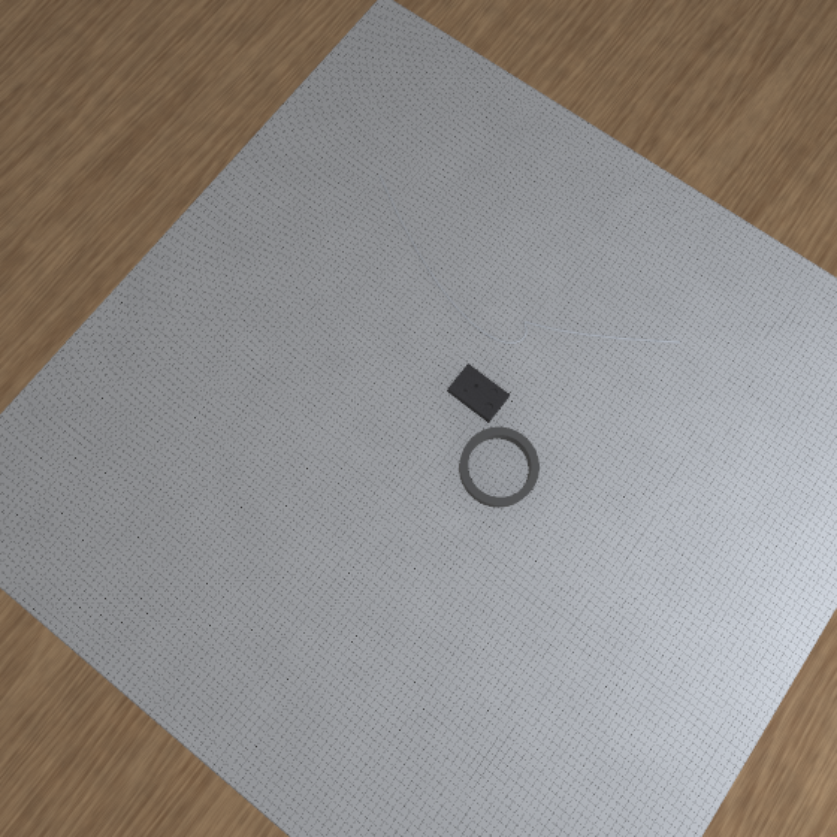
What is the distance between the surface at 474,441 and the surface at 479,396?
Approximately 2.4 inches

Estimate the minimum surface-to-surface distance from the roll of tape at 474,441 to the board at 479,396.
Approximately 0.4 inches

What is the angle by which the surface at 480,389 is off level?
Approximately 1°

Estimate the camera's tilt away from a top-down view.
Approximately 13°

